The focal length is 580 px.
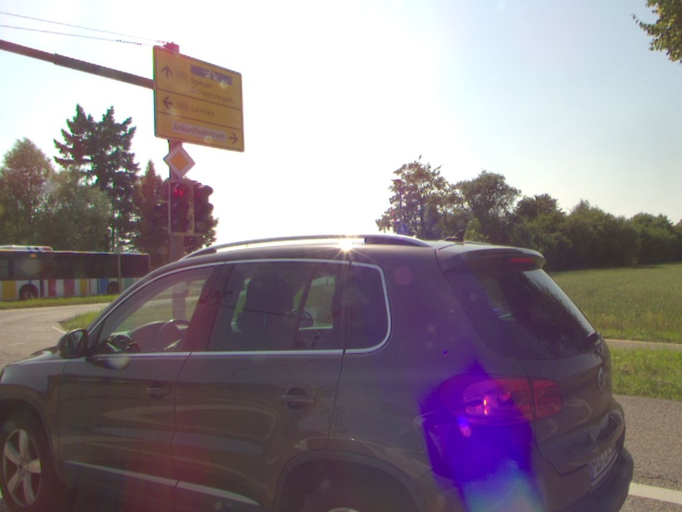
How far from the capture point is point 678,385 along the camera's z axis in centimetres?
723

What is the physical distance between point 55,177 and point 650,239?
6614 cm

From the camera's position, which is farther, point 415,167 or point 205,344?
point 415,167

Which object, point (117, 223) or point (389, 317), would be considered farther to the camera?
point (117, 223)

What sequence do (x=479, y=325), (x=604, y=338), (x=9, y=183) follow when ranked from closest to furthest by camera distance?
(x=479, y=325), (x=604, y=338), (x=9, y=183)

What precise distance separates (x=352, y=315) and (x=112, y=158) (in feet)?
221

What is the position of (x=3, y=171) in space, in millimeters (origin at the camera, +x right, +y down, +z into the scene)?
(-23805, -5759, 45347)

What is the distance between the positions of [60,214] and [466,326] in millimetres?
54251

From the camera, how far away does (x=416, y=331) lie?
2.32 meters

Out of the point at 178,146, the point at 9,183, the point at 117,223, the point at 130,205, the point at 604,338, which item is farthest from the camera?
the point at 130,205

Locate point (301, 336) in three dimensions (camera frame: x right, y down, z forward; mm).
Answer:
(-173, 359, 2730)

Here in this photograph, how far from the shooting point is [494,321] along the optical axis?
227cm

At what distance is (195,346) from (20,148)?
171 ft

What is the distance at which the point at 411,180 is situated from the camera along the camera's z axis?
71790 mm

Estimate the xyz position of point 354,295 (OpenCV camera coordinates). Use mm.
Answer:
(67, 167, 2576)

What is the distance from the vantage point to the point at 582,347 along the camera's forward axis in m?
2.50

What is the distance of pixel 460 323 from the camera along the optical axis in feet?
7.46

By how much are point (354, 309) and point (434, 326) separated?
1.33 feet

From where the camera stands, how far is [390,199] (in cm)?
7361

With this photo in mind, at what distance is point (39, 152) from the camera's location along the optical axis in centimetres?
4779

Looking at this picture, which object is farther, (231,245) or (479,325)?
(231,245)

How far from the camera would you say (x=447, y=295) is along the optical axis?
2.33m

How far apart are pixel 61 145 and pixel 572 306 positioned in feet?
227
